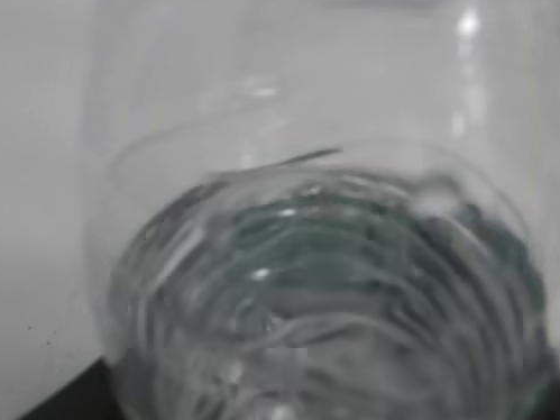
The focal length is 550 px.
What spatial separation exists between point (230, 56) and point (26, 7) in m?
0.155

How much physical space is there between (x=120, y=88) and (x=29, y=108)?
0.154ft

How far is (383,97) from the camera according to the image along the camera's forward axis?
0.302 m

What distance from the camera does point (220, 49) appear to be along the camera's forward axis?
336mm

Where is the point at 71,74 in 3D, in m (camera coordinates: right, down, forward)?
(-0.115, -0.075, 0.309)

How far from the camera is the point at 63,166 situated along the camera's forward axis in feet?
0.815

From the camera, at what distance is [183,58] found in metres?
0.328

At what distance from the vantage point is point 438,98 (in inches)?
11.80

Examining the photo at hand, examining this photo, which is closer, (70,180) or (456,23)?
(70,180)

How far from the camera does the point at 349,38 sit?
13.46 inches

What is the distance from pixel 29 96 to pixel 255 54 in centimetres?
12.6

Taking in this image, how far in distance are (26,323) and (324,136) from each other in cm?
15.8

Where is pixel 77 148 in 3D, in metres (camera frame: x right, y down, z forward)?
(-0.094, -0.029, 0.262)

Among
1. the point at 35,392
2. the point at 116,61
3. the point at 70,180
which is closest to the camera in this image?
the point at 35,392

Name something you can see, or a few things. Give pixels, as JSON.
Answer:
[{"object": "bottle", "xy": [330, 255]}]

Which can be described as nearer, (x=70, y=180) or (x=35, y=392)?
(x=35, y=392)

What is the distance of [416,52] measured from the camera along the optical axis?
33.2 cm

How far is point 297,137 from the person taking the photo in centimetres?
27.9
